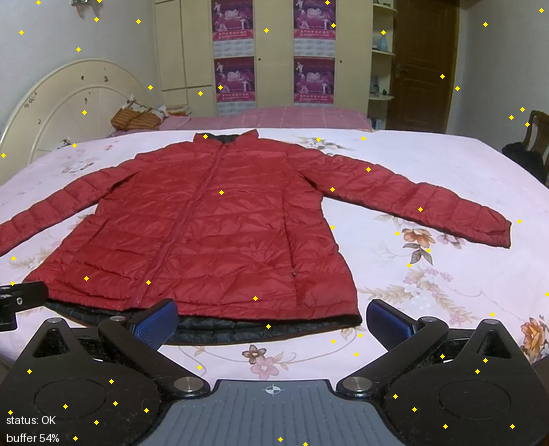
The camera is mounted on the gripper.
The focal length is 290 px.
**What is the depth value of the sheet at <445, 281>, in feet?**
Maybe 1.1 feet.

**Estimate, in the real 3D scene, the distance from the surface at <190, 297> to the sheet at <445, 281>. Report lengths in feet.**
Somewhere around 1.1 feet.

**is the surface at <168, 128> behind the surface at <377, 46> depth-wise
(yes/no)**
No

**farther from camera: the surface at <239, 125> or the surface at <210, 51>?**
That would be the surface at <210, 51>.

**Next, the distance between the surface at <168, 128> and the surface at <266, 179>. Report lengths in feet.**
Looks like 5.6 feet.

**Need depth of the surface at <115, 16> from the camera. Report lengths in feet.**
I'd estimate 4.9 feet.

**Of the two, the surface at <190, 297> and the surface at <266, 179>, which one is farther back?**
The farther one is the surface at <266, 179>.

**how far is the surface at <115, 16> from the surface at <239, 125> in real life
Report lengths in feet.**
Around 4.5 feet.

